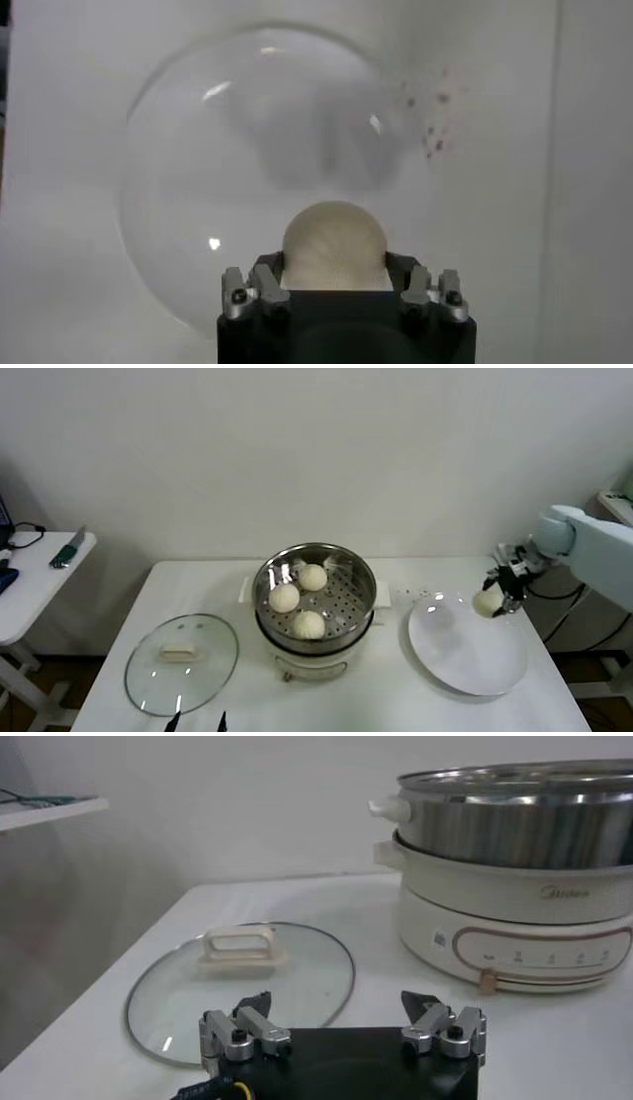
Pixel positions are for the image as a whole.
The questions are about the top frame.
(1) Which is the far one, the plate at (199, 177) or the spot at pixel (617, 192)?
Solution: The spot at pixel (617, 192).
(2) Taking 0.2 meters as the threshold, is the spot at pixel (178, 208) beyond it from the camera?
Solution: Yes.
